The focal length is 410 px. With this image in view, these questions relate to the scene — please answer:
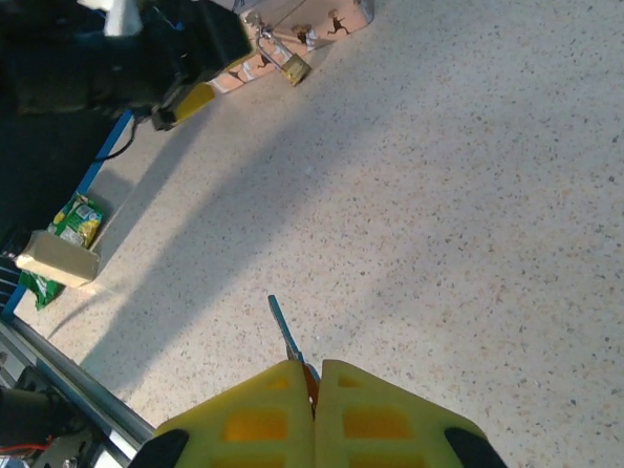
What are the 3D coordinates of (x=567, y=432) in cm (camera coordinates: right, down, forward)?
(13.9, 10.8, 22.2)

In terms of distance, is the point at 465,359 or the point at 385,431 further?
the point at 465,359

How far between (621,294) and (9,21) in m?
0.407

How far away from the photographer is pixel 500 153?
0.317 meters

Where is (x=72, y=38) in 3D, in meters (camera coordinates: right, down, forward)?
(-0.168, -0.138, 0.284)

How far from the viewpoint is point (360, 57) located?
46.2cm

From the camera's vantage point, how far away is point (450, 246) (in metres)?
0.305

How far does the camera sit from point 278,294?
369 millimetres

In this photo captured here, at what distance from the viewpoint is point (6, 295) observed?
2.266 feet

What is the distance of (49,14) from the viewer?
0.262m

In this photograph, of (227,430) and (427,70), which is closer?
(227,430)

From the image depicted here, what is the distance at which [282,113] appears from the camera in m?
0.491

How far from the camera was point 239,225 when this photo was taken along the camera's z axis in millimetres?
439

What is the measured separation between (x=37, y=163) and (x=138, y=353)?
0.467m

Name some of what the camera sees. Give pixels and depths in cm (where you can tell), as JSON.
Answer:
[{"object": "green packet", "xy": [71, 222], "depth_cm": 60.2}, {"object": "beige block", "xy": [54, 259], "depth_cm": 50.5}, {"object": "key", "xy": [284, 333]}, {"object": "padlock", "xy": [292, 70], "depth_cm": 48.9}]

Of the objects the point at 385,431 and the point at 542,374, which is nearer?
the point at 385,431

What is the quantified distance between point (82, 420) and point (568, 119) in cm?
52.3

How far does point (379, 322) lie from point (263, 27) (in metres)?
0.375
